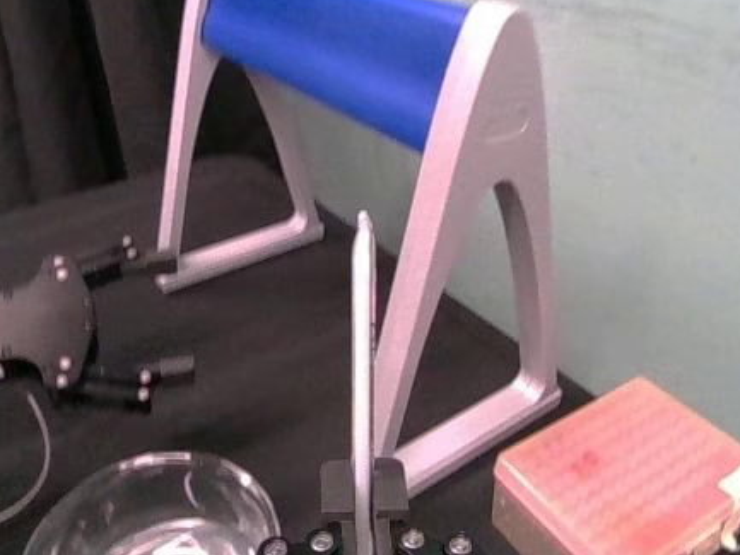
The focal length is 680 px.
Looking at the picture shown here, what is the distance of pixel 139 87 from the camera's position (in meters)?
0.86

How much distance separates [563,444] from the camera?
1.226 feet

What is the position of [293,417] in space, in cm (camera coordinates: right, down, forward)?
(-5.3, 9.4, 45.9)

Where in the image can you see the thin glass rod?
(361,332)

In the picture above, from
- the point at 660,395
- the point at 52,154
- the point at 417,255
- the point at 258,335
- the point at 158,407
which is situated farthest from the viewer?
the point at 52,154

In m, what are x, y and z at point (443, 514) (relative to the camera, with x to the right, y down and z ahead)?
(0.042, 0.137, 0.402)

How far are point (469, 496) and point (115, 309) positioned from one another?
325 mm

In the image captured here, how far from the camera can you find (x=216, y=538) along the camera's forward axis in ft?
0.97

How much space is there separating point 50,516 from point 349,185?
3.162 feet

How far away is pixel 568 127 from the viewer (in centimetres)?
74.7

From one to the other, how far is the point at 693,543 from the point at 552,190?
0.52 metres

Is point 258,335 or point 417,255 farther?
point 258,335

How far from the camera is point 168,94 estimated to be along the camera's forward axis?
0.89 metres

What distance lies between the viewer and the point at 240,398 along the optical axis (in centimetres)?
47.4

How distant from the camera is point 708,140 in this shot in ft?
2.05

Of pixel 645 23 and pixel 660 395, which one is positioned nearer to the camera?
pixel 660 395

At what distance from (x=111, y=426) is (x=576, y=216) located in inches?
21.91

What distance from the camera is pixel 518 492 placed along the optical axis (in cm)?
35.8
